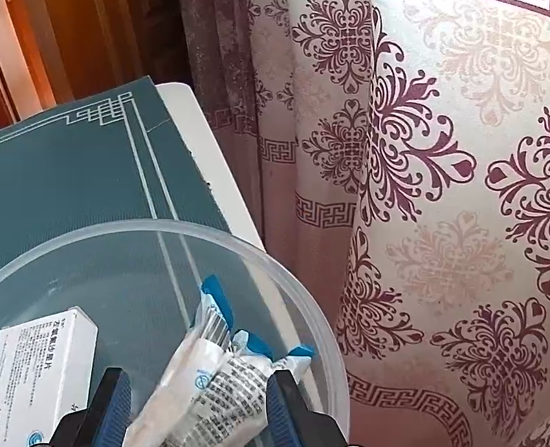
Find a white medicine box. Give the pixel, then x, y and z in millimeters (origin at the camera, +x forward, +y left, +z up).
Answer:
(40, 387), at (149, 107, -75)

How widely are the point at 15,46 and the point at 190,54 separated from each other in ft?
3.066

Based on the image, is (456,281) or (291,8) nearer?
(456,281)

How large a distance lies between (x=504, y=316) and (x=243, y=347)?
0.222 meters

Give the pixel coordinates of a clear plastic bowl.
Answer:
(299, 290)

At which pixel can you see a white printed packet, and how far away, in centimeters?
(195, 432), 13.1 centimeters

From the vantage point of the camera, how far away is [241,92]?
77.8 cm

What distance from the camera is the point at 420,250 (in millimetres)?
254

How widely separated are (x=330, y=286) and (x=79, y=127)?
486 mm

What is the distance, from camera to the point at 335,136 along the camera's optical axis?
20.50 inches

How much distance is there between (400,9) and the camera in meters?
0.177

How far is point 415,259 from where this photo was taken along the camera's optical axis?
260 millimetres

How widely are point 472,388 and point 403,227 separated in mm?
195

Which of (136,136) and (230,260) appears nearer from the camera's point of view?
(230,260)

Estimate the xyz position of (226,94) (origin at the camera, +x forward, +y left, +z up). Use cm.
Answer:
(81.0, 9.4, 27.6)

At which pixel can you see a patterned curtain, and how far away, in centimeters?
(519, 225), 22.1 centimeters

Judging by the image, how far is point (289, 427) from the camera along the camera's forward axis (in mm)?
88

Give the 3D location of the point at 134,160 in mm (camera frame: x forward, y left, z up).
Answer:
(342, 125, 60)

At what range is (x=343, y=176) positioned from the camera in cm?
56.2

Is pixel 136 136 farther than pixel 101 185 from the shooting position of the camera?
Yes

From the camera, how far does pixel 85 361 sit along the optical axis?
16.8 cm
